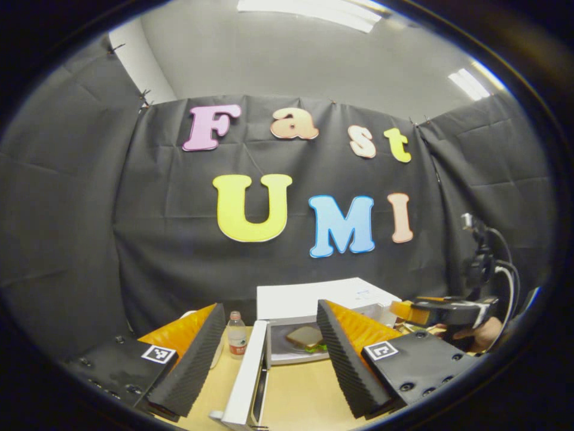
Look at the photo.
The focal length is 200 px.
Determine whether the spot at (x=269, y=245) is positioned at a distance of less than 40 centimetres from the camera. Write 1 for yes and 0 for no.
0
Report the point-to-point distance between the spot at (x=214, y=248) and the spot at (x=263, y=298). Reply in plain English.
In the real scene, the spot at (x=214, y=248) and the spot at (x=263, y=298) are separated by 32.9 centimetres, point to point.
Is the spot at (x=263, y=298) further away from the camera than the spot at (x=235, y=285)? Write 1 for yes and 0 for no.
0
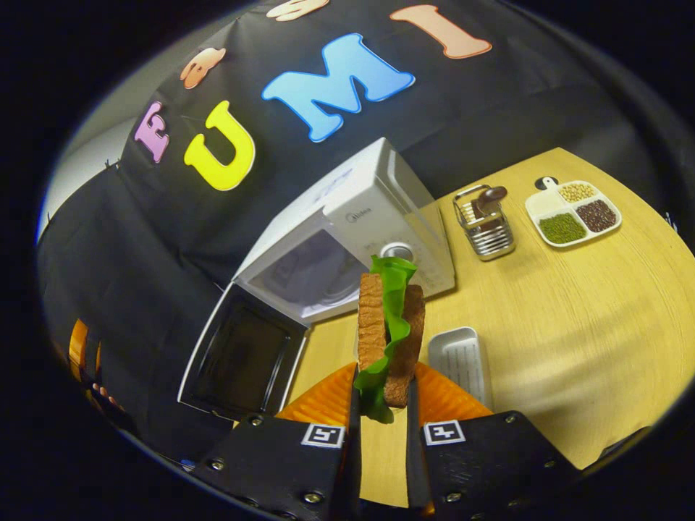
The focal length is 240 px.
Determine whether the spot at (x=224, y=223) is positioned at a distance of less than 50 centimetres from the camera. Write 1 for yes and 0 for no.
0
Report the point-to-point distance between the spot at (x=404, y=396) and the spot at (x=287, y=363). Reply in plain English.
In the real scene, the spot at (x=404, y=396) and the spot at (x=287, y=363) are separated by 46.5 centimetres, point to point.
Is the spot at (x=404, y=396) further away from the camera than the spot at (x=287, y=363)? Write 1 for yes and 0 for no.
0
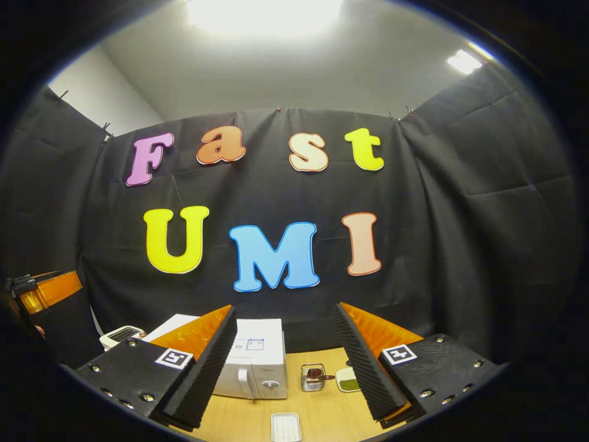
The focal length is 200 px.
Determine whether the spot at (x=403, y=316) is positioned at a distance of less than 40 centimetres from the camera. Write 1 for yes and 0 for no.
0
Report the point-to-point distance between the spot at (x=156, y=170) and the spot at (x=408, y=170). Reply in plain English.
In the real scene, the spot at (x=156, y=170) and the spot at (x=408, y=170) are separated by 122.3 centimetres, point to point.
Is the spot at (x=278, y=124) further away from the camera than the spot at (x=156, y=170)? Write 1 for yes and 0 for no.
1
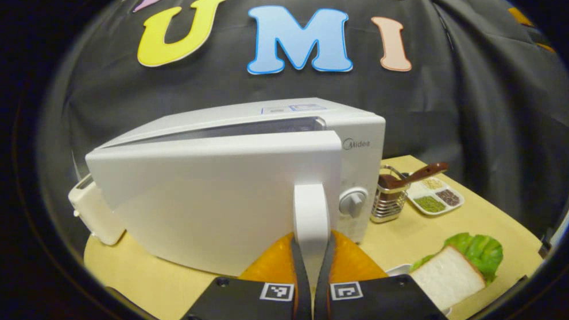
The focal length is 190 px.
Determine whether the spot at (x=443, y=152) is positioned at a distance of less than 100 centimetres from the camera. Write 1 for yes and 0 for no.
1
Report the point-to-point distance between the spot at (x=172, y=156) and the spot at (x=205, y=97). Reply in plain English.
In the real scene, the spot at (x=172, y=156) and the spot at (x=205, y=97) are separated by 45.6 centimetres, point to point.
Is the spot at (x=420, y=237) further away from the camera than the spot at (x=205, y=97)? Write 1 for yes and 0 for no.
0
